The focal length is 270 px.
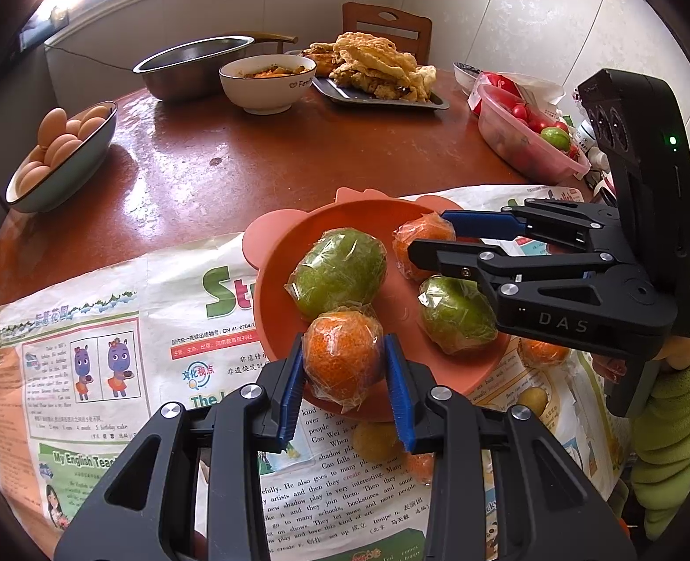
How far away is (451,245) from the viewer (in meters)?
0.13

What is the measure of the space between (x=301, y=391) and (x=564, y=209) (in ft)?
0.60

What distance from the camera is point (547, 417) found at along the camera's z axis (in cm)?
14.2

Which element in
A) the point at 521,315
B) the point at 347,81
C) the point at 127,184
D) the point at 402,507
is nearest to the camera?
the point at 521,315

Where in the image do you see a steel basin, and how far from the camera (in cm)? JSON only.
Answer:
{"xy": [191, 67], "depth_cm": 21.7}

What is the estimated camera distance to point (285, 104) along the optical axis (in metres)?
0.25

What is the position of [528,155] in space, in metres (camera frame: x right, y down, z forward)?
(0.238, -0.161, 0.266)

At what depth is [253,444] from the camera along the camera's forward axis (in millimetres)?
62

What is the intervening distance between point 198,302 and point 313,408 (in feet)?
0.30

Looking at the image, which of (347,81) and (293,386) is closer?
(293,386)

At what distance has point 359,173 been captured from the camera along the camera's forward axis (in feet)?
0.76

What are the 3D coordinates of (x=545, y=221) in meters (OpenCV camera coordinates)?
(0.121, -0.035, 0.130)

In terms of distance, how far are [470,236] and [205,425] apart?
0.18 m

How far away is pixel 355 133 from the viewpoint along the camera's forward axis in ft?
0.88

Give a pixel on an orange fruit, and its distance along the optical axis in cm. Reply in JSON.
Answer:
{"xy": [341, 360], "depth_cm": 9.7}

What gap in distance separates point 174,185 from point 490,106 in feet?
1.22

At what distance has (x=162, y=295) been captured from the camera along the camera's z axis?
0.14m

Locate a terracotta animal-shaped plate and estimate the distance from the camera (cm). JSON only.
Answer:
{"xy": [284, 265], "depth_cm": 14.6}

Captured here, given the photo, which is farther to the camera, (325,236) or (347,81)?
(347,81)

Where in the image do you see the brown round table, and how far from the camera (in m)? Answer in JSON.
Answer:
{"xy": [266, 164], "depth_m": 0.220}

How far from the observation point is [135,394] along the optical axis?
0.367 ft
